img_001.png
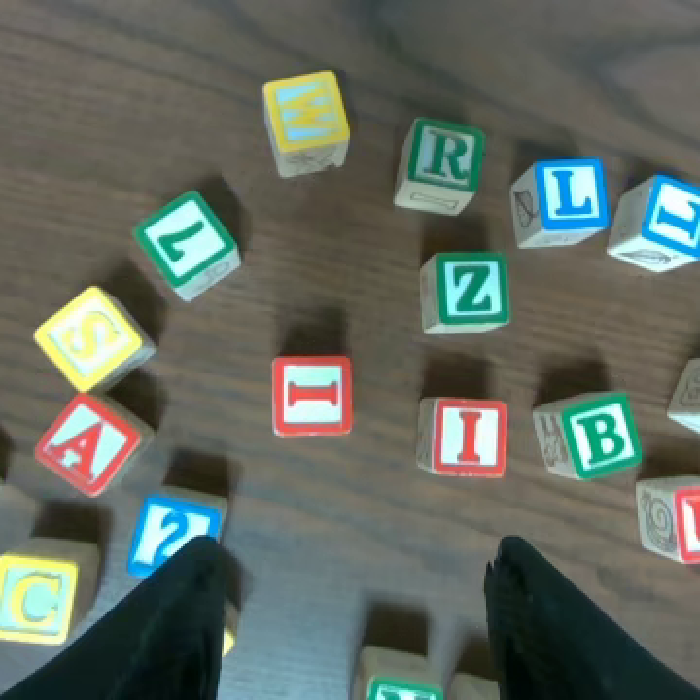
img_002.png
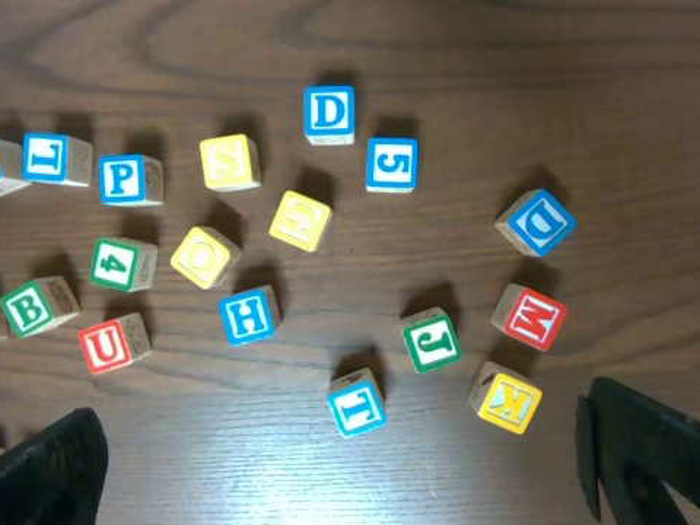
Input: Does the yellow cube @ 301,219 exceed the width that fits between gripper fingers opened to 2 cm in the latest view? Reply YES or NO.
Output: YES
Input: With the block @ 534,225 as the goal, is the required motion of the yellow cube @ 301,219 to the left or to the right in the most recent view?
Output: right
